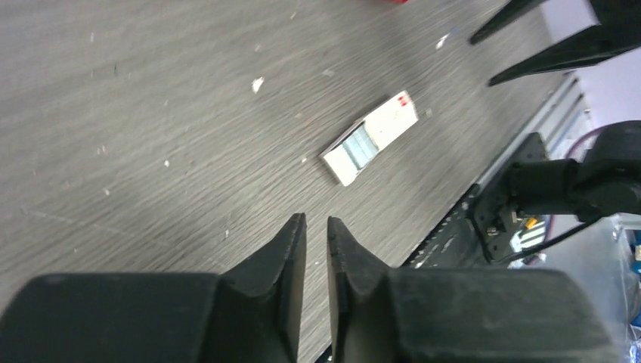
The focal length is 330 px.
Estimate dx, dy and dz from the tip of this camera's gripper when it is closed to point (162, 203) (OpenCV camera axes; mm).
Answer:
(-90, -6, 41)

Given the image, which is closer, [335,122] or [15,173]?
[15,173]

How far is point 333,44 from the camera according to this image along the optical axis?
27.0 cm

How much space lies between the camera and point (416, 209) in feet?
1.01

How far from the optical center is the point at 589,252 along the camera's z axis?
522mm

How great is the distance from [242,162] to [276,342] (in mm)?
170

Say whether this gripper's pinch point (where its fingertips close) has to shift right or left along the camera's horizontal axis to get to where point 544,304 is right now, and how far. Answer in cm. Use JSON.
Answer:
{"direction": "right", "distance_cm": 2.4}

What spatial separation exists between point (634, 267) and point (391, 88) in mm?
684

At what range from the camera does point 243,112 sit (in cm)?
22.2

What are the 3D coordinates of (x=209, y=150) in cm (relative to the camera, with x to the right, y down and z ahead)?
(-7.0, -2.1, 20.8)

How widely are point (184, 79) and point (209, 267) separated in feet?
0.39

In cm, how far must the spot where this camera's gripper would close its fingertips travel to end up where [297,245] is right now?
4.4

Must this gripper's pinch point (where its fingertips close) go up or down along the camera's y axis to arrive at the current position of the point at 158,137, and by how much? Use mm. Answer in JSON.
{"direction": "up", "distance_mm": 45}

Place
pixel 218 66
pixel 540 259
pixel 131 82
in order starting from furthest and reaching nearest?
pixel 540 259, pixel 218 66, pixel 131 82

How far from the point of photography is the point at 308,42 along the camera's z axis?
0.26m

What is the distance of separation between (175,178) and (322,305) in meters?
0.14

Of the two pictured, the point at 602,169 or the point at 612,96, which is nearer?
the point at 602,169

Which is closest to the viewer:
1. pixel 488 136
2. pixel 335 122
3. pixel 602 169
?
pixel 335 122

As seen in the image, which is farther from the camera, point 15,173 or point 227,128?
point 227,128

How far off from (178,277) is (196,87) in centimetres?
19.7

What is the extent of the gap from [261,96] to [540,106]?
44.0cm

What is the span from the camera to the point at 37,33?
16.5cm

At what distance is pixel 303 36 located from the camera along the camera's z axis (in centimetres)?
25.4

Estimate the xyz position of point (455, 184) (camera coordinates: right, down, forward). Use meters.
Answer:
(0.143, 0.000, 0.345)

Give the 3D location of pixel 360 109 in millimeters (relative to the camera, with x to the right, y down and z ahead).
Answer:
(34, -64, 280)

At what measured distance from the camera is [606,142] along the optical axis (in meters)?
0.31

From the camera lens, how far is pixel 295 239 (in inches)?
4.31
